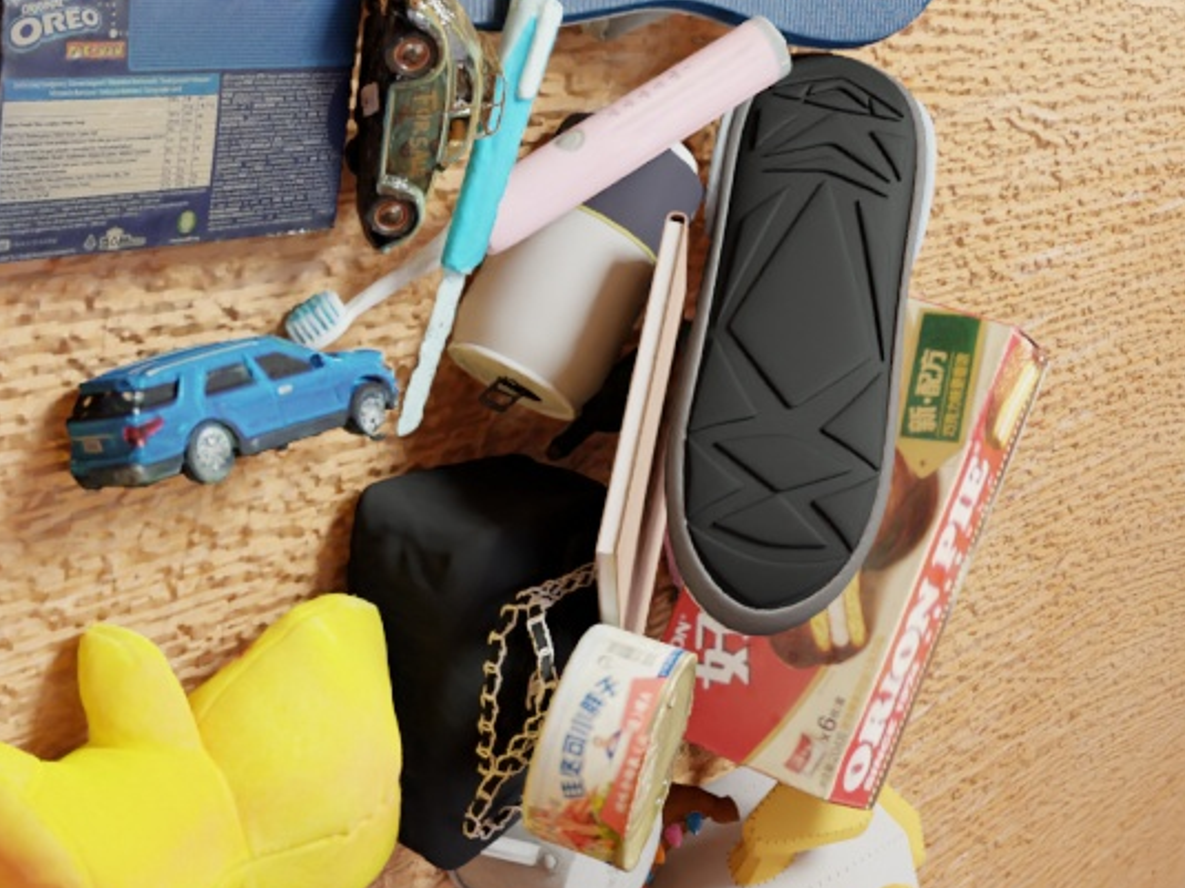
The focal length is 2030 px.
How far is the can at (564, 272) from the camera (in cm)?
81.0
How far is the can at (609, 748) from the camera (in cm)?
76.5
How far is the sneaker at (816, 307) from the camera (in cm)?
87.8
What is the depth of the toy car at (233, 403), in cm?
68.4
